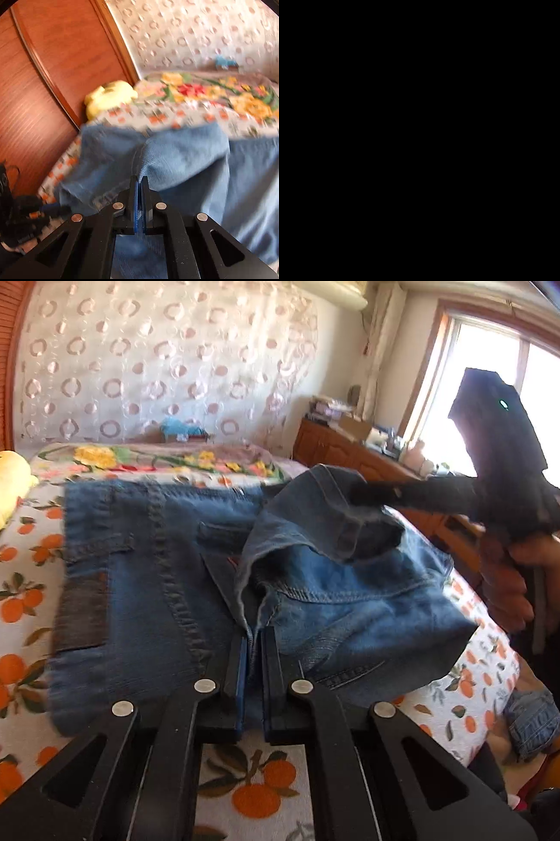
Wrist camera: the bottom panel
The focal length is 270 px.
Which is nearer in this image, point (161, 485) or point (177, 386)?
point (161, 485)

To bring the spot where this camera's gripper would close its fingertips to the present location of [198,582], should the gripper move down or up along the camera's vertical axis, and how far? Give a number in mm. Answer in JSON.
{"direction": "up", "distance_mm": 25}

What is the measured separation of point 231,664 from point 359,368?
2563mm

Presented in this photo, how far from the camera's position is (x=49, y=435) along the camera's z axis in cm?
115.0

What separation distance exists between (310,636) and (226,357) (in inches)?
79.10

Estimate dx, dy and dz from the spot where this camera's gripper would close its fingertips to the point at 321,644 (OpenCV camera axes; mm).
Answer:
(38, 9, 24)

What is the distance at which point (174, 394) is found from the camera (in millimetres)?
1493

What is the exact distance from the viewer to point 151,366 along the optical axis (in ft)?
4.157

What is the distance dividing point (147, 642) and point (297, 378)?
2224mm

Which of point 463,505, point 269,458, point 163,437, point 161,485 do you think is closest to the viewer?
point 463,505

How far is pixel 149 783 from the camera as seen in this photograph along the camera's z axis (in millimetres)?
37

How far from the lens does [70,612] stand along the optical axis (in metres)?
0.124

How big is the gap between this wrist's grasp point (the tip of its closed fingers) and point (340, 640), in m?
0.060

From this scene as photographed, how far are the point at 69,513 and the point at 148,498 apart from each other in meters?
0.067

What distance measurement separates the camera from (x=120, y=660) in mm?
112

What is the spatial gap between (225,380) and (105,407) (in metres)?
0.872

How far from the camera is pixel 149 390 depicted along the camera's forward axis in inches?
54.08

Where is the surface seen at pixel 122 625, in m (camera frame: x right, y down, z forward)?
(-0.090, 0.036, 0.130)

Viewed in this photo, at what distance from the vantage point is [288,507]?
204 millimetres

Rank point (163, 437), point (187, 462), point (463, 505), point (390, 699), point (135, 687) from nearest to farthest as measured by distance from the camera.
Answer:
point (135, 687)
point (463, 505)
point (390, 699)
point (187, 462)
point (163, 437)

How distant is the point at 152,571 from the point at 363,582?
15.6cm

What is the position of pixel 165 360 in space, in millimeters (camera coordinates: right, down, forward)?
(-714, -1362, 1284)

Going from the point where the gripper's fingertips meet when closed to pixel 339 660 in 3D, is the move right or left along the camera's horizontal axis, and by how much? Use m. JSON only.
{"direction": "right", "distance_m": 0.050}

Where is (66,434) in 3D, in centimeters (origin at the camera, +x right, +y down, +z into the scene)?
(-142.4, -89.9, 123.0)

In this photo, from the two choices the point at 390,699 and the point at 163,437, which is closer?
the point at 390,699

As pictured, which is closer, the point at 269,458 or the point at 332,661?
the point at 332,661

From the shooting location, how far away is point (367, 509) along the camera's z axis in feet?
0.640
